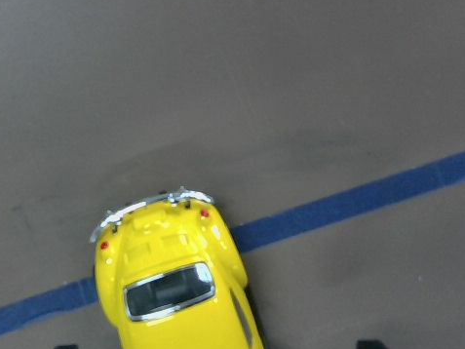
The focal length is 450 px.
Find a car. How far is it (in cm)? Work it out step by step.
Pixel: (172, 282)
Endpoints: (121, 343), (250, 300)
Span in the image = √((250 - 121)² + (343 - 300)²) = 136 px
True span ≈ 4.2 cm
Depth = focal length · true span / span in the image = 450 · 4.2 / 136 = 13.9 cm
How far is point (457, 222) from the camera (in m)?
0.16
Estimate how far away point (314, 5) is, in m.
0.14
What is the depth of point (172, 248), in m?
0.13
